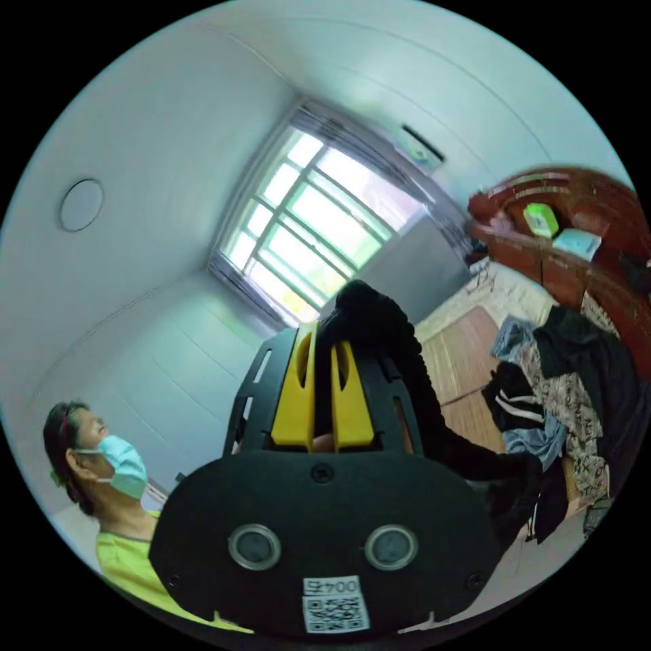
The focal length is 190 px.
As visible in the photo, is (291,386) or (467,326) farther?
(467,326)

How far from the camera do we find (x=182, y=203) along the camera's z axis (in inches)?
52.19

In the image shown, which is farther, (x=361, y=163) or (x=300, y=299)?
(x=300, y=299)

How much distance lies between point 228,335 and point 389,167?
8.323 ft

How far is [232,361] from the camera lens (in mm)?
2057

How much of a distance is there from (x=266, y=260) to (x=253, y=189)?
36.51 inches

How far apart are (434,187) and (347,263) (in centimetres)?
119.5

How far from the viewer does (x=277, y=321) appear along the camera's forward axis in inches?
104.01

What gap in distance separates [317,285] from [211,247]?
171.0cm

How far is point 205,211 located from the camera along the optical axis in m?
1.704

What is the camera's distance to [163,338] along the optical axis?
165.1 cm

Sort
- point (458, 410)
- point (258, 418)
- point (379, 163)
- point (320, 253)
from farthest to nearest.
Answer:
1. point (320, 253)
2. point (379, 163)
3. point (458, 410)
4. point (258, 418)

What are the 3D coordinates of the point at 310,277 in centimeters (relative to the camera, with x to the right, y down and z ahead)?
(-21.7, -66.1, 231.1)

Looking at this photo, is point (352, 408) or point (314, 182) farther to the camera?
point (314, 182)

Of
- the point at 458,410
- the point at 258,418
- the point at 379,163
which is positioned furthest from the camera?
the point at 379,163

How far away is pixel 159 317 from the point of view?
1.732 m

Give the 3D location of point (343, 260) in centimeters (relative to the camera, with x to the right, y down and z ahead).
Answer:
(16.8, -77.8, 203.1)

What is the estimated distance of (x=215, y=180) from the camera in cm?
142.7

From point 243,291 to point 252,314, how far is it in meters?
0.353

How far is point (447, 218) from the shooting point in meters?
1.382

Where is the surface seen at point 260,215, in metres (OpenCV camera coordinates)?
(-0.850, -1.417, 2.034)

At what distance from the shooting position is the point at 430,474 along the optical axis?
0.042m

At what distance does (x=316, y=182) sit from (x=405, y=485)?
2.240 metres
